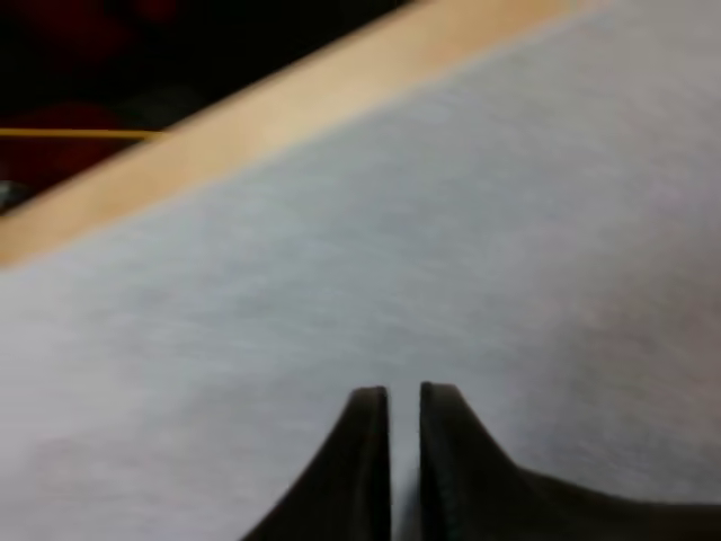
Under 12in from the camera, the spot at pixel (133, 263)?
No.
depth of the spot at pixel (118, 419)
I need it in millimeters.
442
